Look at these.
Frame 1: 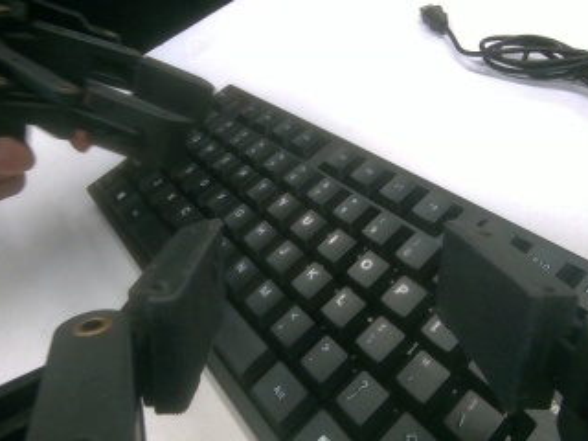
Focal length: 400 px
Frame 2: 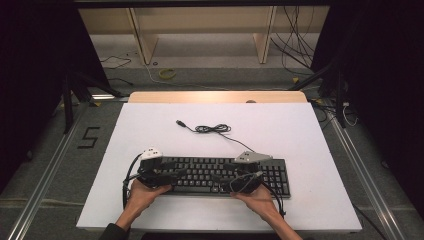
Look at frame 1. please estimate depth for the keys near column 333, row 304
about 15.6 cm
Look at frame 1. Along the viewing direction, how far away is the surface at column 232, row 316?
about 16.8 cm
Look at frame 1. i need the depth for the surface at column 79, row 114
about 15.3 cm
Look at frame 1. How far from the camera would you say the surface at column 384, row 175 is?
about 19.3 cm
